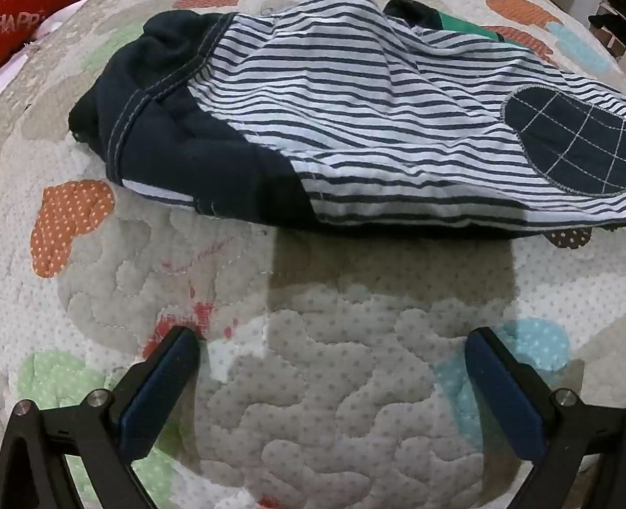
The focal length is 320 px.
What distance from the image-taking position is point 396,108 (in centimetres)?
13.5

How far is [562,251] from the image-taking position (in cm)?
10.8

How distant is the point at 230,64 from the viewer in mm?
138

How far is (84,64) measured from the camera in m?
0.200

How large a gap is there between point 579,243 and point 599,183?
4.0cm

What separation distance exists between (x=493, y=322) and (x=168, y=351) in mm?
112

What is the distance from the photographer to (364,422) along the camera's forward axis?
9.2cm

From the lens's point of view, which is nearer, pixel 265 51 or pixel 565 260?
pixel 565 260

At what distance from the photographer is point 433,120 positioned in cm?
13.1

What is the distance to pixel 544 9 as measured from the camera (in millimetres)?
232

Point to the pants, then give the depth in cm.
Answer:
(376, 112), 13.1 cm

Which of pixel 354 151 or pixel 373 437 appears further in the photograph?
pixel 354 151

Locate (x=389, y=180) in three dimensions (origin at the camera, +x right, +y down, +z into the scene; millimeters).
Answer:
(24, -24, 98)

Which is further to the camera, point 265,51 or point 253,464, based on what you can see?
point 265,51

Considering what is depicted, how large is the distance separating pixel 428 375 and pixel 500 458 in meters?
0.046

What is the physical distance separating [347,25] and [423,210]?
0.335 ft

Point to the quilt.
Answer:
(315, 380)

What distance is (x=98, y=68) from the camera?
19.0cm

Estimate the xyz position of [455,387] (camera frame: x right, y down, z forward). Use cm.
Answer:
(4.8, 4.6, 9.4)
